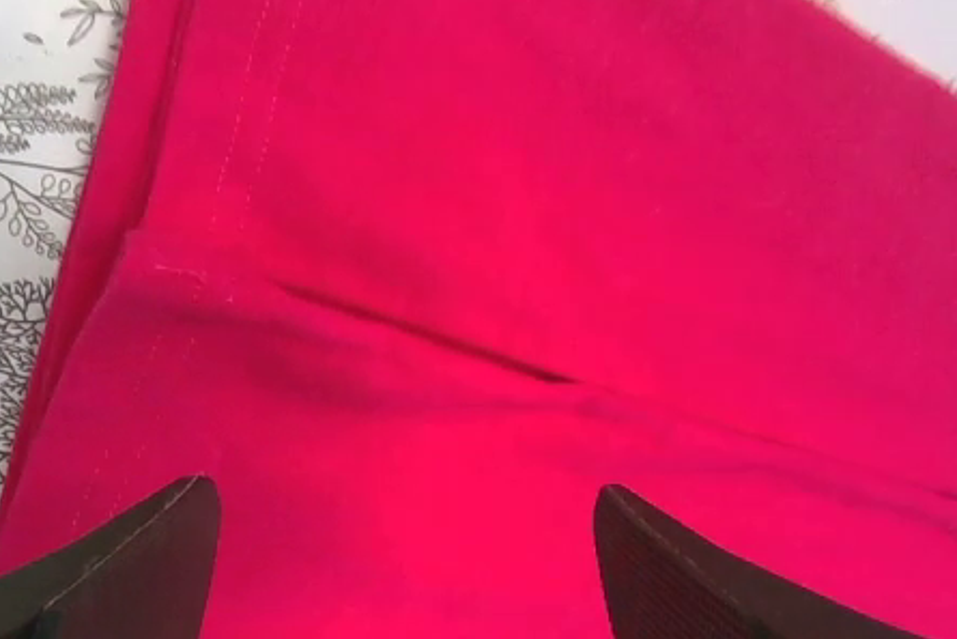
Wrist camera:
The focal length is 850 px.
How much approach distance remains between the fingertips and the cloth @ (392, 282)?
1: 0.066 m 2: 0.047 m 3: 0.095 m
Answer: 1
